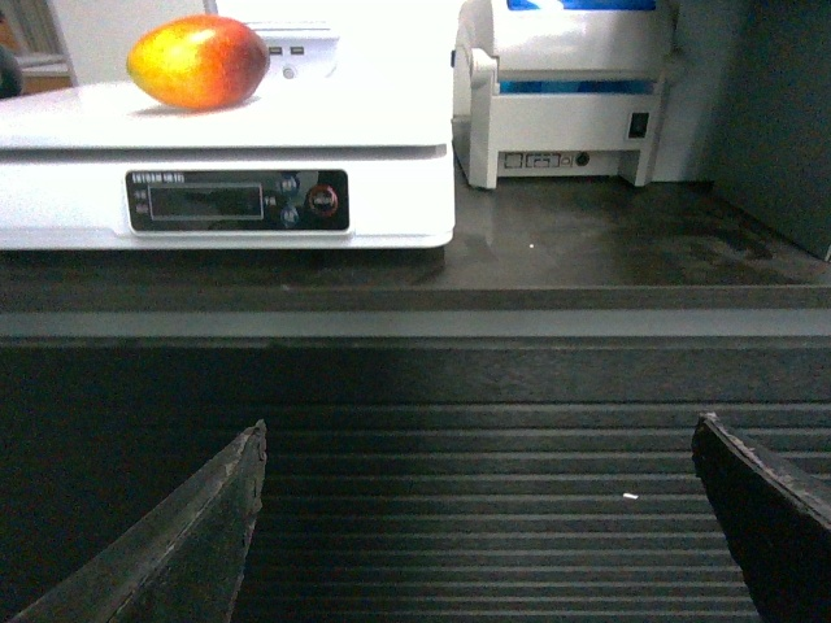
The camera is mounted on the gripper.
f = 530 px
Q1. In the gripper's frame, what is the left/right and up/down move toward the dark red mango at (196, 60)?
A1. 15.7 cm to the left, 4.8 cm up

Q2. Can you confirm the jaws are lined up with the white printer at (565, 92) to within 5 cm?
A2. no

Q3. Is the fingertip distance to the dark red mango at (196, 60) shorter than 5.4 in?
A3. no

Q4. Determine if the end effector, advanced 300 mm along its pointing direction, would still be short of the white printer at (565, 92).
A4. yes

